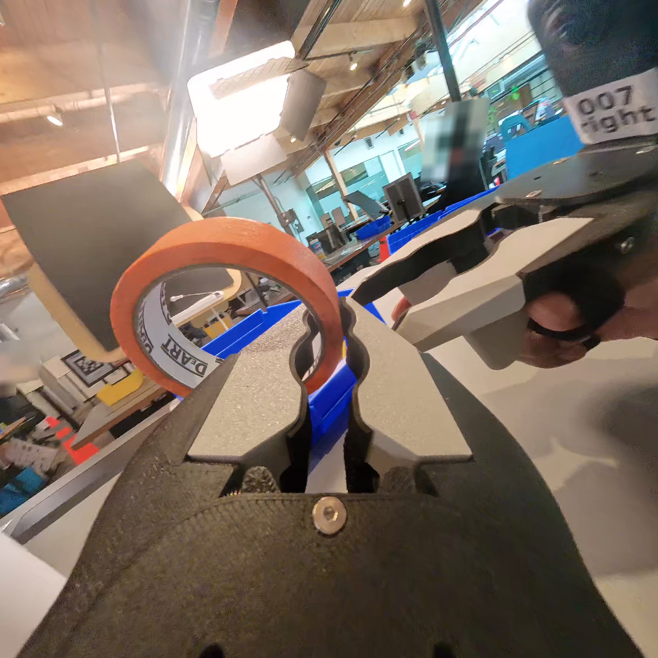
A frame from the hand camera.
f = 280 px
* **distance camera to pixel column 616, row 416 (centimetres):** 17.5
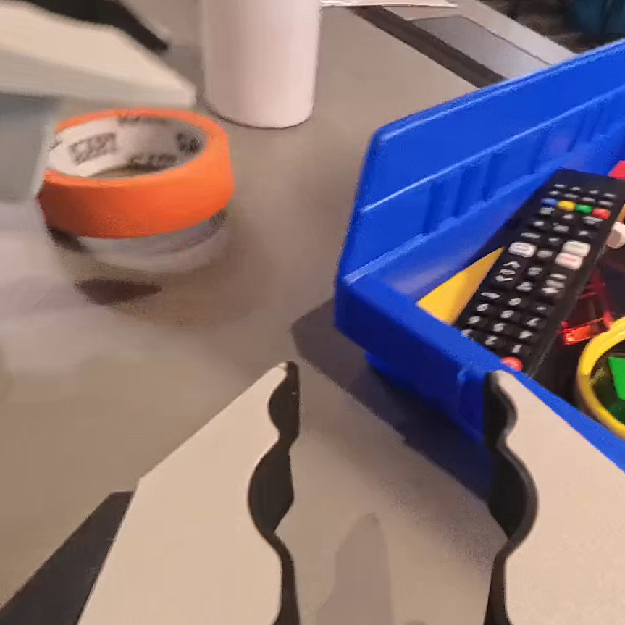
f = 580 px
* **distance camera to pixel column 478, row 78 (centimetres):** 56.0
